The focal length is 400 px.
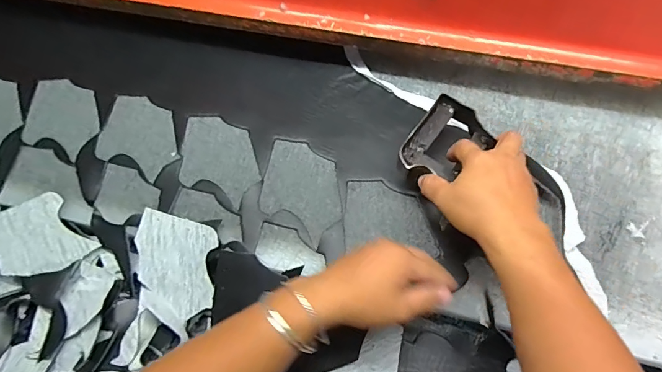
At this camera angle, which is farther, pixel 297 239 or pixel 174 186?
pixel 174 186

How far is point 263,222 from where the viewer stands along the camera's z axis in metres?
0.48

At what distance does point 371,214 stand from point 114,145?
0.34 m

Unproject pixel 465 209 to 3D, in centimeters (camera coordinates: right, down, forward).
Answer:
(12.0, 2.1, 34.3)

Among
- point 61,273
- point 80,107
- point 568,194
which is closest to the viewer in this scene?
point 568,194

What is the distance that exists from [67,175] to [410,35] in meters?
0.45

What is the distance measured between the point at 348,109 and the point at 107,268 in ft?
1.16

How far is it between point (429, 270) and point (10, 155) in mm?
548

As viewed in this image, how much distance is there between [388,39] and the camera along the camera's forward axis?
0.49 metres

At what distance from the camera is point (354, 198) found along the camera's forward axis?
485mm

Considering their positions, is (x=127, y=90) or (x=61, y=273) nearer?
(x=61, y=273)

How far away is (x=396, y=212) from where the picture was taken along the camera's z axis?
0.47m

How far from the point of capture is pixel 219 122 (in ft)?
1.82

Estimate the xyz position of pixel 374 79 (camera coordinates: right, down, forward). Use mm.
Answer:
(61, -144, 547)

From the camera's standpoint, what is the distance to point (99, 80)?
23.76 inches

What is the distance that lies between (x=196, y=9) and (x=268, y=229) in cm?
29.8

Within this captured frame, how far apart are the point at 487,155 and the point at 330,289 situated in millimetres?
187

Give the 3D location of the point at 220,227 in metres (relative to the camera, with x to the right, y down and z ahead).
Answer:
(-0.127, 0.049, 0.484)

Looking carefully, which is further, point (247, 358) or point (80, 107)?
point (80, 107)

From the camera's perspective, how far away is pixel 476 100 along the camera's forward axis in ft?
1.69

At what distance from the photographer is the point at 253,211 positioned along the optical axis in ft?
1.61

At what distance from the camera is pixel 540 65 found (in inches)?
17.82

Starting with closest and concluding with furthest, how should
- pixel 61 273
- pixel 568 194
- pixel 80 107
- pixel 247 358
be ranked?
pixel 247 358 → pixel 568 194 → pixel 61 273 → pixel 80 107
